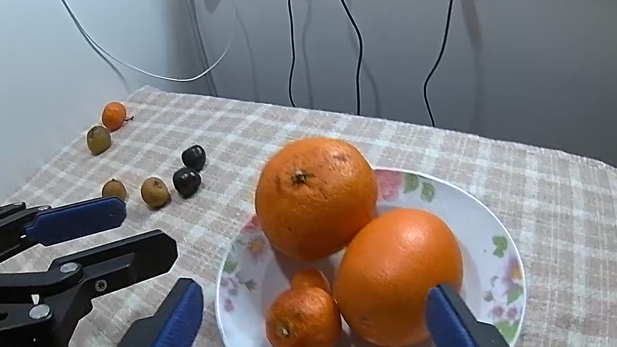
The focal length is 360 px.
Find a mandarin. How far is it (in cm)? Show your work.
Location: (304, 325)
Opposite edges: (265, 325), (341, 325)
Size in pixels = 341 − 265 = 76 px
Real size ≈ 3.8 cm
Distance = focal length × real size / size in pixels = 360 × 3.8 / 76 = 18.0 cm
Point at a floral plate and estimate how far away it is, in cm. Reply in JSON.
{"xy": [505, 244], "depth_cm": 19.8}
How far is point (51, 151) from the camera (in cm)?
41.5
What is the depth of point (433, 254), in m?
0.16
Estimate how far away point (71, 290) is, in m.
0.10
